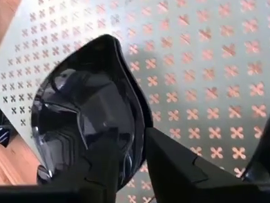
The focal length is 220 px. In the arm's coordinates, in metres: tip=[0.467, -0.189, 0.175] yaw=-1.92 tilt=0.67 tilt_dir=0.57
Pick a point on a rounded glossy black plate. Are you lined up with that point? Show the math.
Rounded glossy black plate: pixel (81, 111)
Spot straight below the gripper: (140, 133)
Gap right in the picture ≈ -0.037 m
Gap up in the picture ≈ 0.011 m
Picture right, in the arm's axes = (cos(yaw), sin(yaw)) = (cos(-1.92), sin(-1.92)) = (-0.342, -0.940)
Picture up, in the arm's axes = (-sin(yaw), cos(yaw)) = (0.940, -0.342)
Move = gap right × picture right + gap up × picture up = -0.037 × (-0.342, -0.940) + 0.011 × (0.940, -0.342) = (0.023, 0.031) m
New position = tip + move = (0.467, -0.189) + (0.023, 0.031) = (0.490, -0.158) m
Length of the move = √(0.023² + 0.031²) = 0.039 m
Lined up (within 0.02 m)? 0.039 ≥ 0.02, so no
